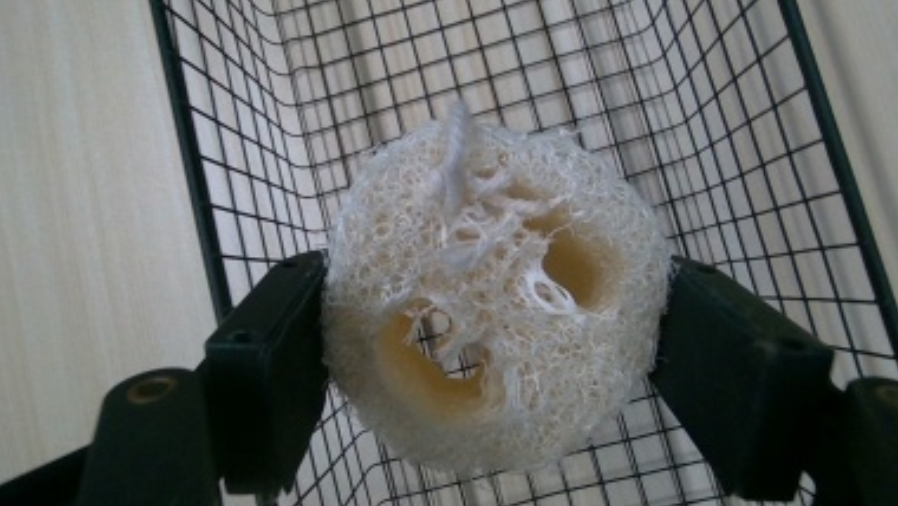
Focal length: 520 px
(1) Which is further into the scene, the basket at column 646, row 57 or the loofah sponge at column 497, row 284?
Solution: The basket.
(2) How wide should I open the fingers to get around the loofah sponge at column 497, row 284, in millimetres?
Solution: Approximately 56 mm.
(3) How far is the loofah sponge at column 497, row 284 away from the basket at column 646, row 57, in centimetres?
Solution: Approximately 15.4 cm.
